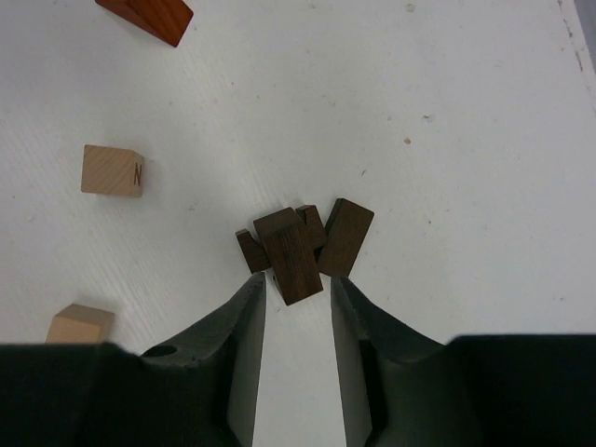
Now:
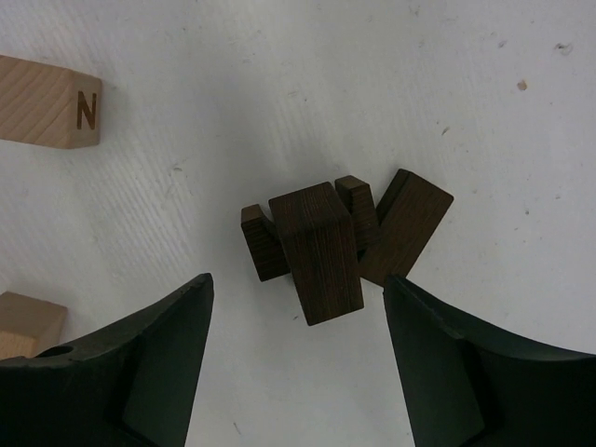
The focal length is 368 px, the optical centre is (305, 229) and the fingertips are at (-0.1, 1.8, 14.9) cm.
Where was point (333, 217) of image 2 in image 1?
[294, 223]
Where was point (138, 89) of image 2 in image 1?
[166, 161]
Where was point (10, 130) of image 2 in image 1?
[97, 186]
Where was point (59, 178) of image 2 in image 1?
[114, 220]
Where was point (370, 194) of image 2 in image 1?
[316, 212]
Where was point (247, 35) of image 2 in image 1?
[232, 125]
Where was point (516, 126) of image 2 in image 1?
[409, 166]
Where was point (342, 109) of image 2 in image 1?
[295, 164]
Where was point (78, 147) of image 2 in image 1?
[132, 197]
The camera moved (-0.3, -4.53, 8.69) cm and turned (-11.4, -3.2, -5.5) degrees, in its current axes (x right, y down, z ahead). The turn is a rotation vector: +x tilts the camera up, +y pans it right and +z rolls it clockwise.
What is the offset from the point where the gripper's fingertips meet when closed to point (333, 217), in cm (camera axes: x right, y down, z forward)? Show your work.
Match in image 1: (294, 223)
Lens distortion: small
With the camera's turn undone = (294, 223) rotated by (11.4, 3.2, 5.5) degrees = (319, 149)
Parallax in y = 149 - 217 = -68 px
Pixels from centre = 149 - 229 = -80 px
Depth = (focal length * move down - pixels from centre * move ahead) / parallax = (368 * (-4.53) - (-80) * 8.69) / (-68) = (-1667.04 - (-695.2)) / (-68) = -971.84 / (-68) = 14.3 cm
Right of the camera = (x - centre x) * depth / focal length = (333 - 305) * 14.3 / 368 = 1.1 cm
Down from the camera = (y - centre y) * depth / focal length = (217 - 229) * 14.3 / 368 = -0.5 cm
From the fingertips = (right, down, depth) - fingertips = (1.1, -0.5, 14.3) - (-0.1, 1.8, 14.9) = (1.2, -2.3, -0.6) cm
Between the fingers? no
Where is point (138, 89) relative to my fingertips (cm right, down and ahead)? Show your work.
Match in image 1: (166, 161)
Lens distortion: small
With the camera's turn undone = (166, 161) rotated by (11.4, 3.2, 5.5) degrees = (192, 71)
Parallax in x = 192 - 138 = 54 px
Pixels from centre = 192 - 305 = -113 px
Depth = (focal length * move right - pixels from centre * move ahead) / parallax = (368 * (-0.3) - (-113) * 8.69) / 54 = (-110.4 - (-981.97)) / 54 = 871.57 / 54 = 16.1 cm
Right of the camera = (x - centre x) * depth / focal length = (138 - 305) * 16.1 / 368 = -7.3 cm
Down from the camera = (y - centre y) * depth / focal length = (89 - 229) * 16.1 / 368 = -6.1 cm
From the fingertips = (right, down, depth) - fingertips = (-7.3, -6.1, 16.1) - (-0.1, 1.8, 14.9) = (-7.2, -7.9, 1.2) cm
Between the fingers? no
